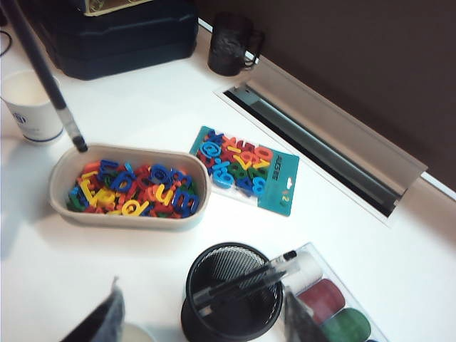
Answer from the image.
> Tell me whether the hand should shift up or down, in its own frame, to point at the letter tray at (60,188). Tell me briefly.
Go down.
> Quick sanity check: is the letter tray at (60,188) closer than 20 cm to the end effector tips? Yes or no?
No.
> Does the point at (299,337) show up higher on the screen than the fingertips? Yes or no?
No.
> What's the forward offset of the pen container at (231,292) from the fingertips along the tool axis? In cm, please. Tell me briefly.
The pen container at (231,292) is 15.3 cm ahead.
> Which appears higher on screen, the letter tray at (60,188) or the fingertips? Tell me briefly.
The letter tray at (60,188) is higher in the camera image.
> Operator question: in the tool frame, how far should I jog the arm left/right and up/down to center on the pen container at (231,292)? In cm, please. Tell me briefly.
Go 0.5 cm right and 19.5 cm down.
